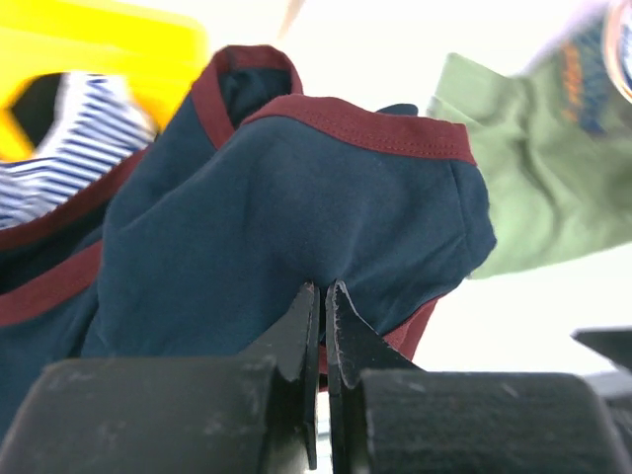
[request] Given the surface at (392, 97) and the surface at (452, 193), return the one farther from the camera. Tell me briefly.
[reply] That's the surface at (392, 97).
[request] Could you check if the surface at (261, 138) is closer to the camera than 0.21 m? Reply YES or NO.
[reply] YES
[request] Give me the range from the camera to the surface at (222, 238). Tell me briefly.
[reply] Close to 0.15 m.
